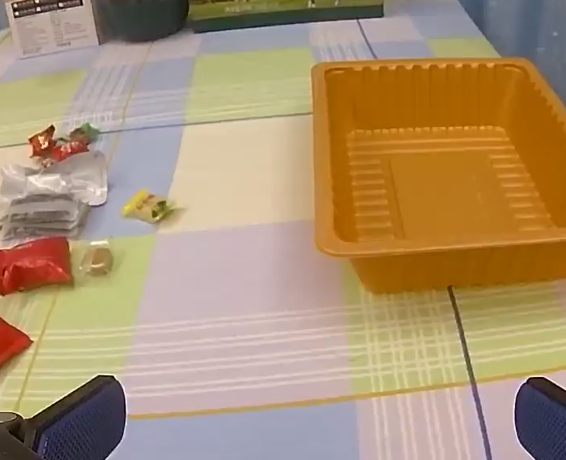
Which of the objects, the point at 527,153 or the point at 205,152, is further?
the point at 205,152

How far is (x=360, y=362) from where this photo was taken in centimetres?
36.7

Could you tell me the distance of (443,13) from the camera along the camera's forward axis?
822mm

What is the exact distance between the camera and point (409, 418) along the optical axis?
1.086 ft

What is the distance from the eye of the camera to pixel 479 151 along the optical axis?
53.5 centimetres

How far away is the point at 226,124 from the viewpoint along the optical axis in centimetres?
60.6

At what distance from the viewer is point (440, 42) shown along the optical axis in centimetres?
73.8

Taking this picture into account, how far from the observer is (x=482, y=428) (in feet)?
1.05

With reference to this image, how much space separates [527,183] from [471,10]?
1.908 feet

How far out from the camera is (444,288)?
40.6 cm

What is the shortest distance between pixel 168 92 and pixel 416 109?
29.0 cm

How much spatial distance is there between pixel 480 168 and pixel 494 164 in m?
0.02

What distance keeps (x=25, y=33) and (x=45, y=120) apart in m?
0.24

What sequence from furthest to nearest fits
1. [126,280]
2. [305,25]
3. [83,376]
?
[305,25] > [126,280] > [83,376]

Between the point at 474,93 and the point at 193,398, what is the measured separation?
38.8 centimetres

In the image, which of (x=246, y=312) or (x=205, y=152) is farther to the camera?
(x=205, y=152)

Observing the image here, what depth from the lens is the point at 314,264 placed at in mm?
440

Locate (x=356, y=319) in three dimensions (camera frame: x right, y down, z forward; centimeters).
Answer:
(4.9, 6.0, 39.4)

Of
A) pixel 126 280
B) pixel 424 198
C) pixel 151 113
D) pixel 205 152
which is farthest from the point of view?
pixel 151 113

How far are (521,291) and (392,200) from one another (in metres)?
0.14

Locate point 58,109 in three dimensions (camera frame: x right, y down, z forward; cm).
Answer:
(-26.8, -14.3, 67.4)

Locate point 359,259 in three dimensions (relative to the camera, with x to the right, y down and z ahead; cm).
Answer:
(4.5, 1.8, 35.2)

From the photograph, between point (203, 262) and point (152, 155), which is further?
point (152, 155)
